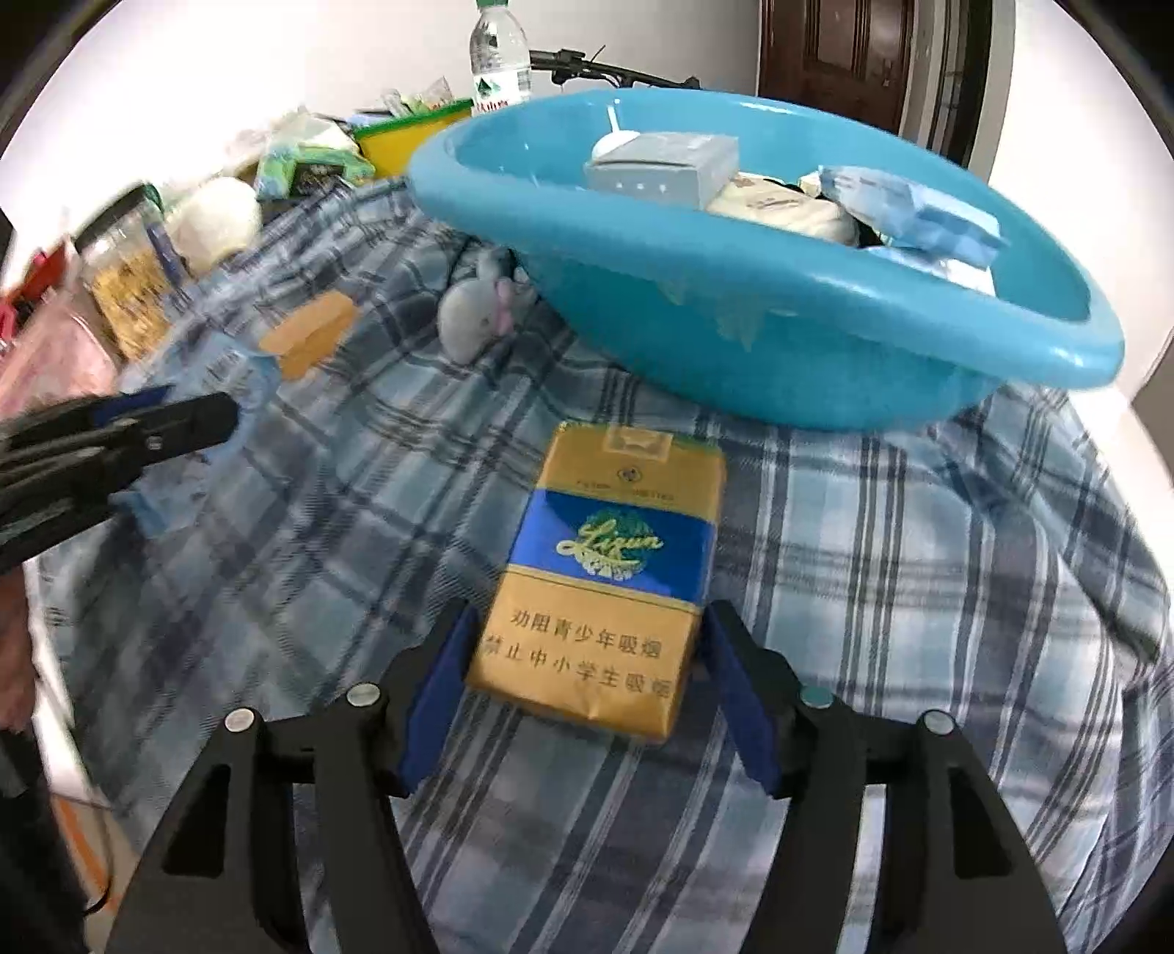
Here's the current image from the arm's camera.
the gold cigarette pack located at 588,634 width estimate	1.9 inches
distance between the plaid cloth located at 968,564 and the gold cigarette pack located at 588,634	5.1 inches
